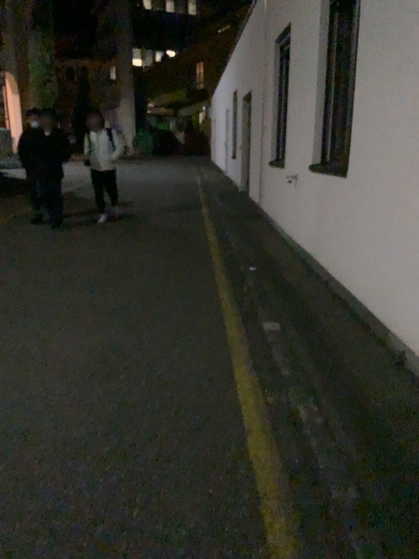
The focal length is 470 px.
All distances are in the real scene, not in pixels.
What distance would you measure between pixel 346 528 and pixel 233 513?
1.37 feet

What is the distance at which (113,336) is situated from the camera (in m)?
3.31

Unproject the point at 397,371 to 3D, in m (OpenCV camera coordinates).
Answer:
(1.12, 0.58, 2.78)

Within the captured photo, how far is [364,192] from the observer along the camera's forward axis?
337cm

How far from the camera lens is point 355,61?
140 inches

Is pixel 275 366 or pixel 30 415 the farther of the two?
pixel 275 366

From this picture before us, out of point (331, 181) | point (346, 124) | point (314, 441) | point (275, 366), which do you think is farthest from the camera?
point (331, 181)

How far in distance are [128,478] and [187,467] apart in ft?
0.83

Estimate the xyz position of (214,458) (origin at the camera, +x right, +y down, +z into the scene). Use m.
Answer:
(0.02, 0.83, 2.09)

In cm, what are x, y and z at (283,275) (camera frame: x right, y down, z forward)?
(76, 2, 472)

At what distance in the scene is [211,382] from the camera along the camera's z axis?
275cm

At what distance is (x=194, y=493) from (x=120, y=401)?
77 cm

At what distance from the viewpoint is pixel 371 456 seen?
2.06 m

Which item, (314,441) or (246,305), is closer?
(314,441)

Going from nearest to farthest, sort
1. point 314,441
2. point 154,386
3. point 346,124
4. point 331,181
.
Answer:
point 314,441 → point 154,386 → point 346,124 → point 331,181

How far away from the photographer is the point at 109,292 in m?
4.19

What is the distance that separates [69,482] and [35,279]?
9.64 feet

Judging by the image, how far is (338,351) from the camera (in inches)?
120

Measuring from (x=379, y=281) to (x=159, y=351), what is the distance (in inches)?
61.2

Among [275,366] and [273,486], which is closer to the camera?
[273,486]

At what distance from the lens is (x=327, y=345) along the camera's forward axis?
3156 mm

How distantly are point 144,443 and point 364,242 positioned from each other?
83.6 inches

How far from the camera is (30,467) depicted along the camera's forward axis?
1989 mm
